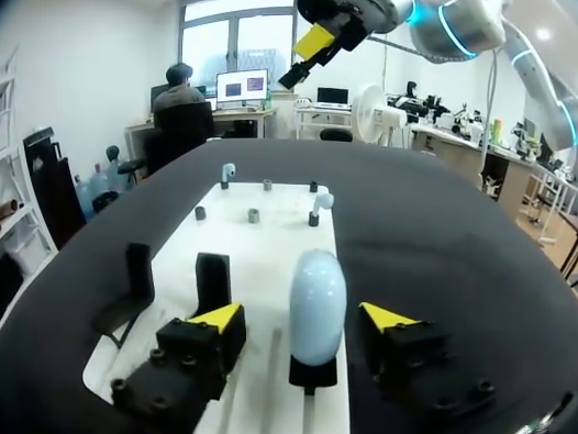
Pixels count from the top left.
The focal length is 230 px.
<question>What depth does the camera see the black stand at <313, 374> at? (Unit: inches) Round it.</question>
<answer>3 inches</answer>
<question>What depth does the camera see point <391, 302> at? (Unit: inches) Round it.</question>
<answer>6 inches</answer>
<question>What depth does the camera see point <148, 162> at? (Unit: inches) Round it.</question>
<answer>92 inches</answer>
<question>What depth does the camera see the white board at <268, 236> at? (Unit: inches) Round it.</question>
<answer>8 inches</answer>
<question>What depth does the camera see point <269, 290> at? (Unit: inches) Round it.</question>
<answer>6 inches</answer>
